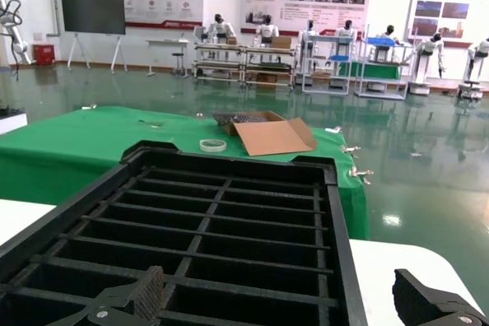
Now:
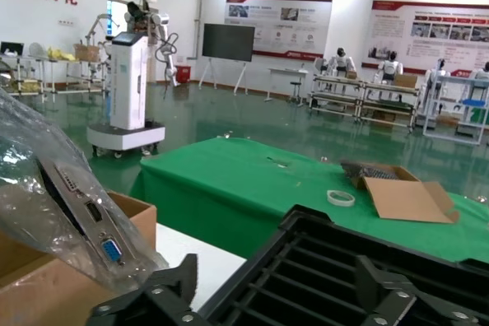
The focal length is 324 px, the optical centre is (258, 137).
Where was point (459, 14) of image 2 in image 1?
out of view
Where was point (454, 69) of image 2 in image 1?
[322, 29]
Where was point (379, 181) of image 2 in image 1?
[249, 124]
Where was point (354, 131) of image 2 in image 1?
[241, 95]
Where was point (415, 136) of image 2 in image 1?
[296, 93]
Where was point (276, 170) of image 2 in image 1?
[148, 131]
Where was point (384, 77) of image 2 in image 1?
[262, 41]
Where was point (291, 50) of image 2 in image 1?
[168, 20]
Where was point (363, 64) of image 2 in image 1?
[242, 30]
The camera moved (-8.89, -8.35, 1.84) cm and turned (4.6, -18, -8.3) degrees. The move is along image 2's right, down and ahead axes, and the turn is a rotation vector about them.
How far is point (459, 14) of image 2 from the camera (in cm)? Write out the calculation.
In image 1: out of view, so can't triangulate
Depth ≈ 582.8 cm
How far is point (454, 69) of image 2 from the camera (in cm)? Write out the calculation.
In image 1: (322, 29)
Lens distortion: small
Without the rotation = (322, 29) rotated by (-4.6, 18, 8.3) degrees = (451, 65)
Parallax in y = 65 − 69 = -4 px, too small to triangulate
Depth ≈ 594.3 cm
